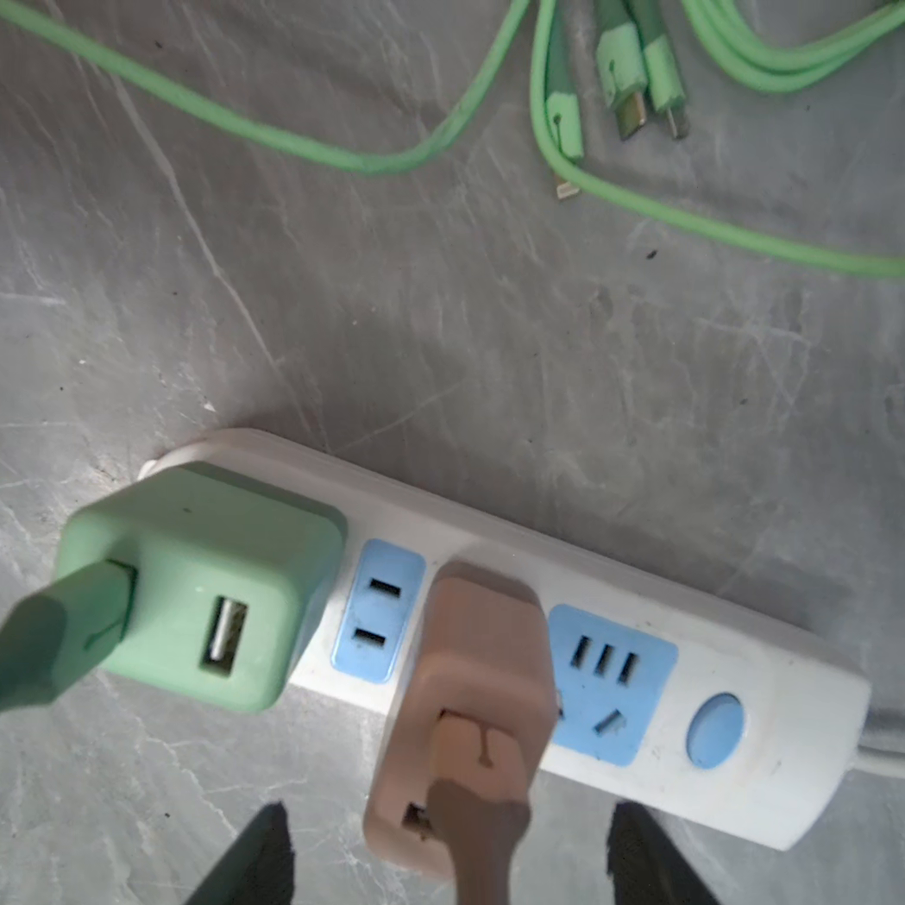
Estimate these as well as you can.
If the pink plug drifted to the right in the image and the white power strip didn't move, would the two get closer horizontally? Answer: Yes
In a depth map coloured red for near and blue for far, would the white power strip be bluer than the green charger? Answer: Yes
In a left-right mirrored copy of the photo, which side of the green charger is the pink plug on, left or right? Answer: Left
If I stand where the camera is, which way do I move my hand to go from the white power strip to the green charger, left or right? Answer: Left
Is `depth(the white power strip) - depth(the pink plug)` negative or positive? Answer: Positive
